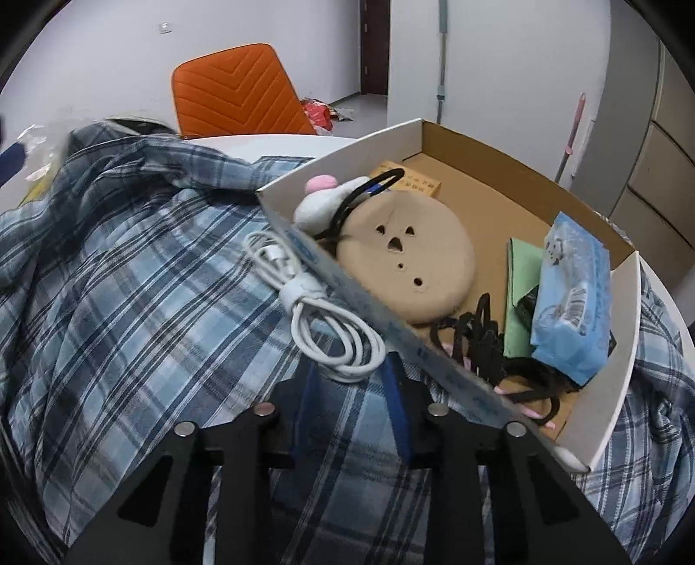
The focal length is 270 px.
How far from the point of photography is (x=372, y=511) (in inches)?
3.51

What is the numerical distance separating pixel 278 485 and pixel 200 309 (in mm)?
117

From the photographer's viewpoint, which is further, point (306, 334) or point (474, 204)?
point (474, 204)

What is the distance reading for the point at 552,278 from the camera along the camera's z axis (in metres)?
0.11

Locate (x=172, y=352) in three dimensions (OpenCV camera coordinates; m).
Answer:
(-0.108, 0.038, 0.137)

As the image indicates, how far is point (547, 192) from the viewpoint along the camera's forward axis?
0.541ft

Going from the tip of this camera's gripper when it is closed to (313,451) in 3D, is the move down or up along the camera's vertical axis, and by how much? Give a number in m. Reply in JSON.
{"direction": "down", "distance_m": 0.039}

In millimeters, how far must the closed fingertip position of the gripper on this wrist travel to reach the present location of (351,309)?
31

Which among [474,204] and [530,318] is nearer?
[530,318]

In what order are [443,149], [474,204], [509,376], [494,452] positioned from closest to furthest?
[494,452]
[509,376]
[474,204]
[443,149]

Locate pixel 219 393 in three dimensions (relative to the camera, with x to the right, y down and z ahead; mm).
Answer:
(-68, 55, 123)

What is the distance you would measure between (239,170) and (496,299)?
0.714 ft

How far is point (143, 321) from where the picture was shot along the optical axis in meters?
0.15

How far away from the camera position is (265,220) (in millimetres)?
202

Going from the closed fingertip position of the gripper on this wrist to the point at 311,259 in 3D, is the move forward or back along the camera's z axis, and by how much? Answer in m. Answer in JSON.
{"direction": "forward", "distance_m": 0.020}

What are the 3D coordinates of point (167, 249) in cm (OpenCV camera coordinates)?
(-15.3, -3.5, 18.8)

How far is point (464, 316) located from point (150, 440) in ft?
0.61

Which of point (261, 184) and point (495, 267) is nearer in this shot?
point (495, 267)

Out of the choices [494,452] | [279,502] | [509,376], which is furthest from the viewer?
[509,376]

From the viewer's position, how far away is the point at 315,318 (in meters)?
0.15

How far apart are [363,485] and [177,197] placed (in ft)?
0.89

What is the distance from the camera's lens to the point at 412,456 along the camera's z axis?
0.06 metres

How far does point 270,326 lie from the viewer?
14.8 centimetres

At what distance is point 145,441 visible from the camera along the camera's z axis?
101 mm

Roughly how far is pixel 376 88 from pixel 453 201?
4.03m

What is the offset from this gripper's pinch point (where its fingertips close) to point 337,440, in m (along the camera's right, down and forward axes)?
(-0.005, 0.034, -0.018)

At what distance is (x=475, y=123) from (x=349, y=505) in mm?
1307
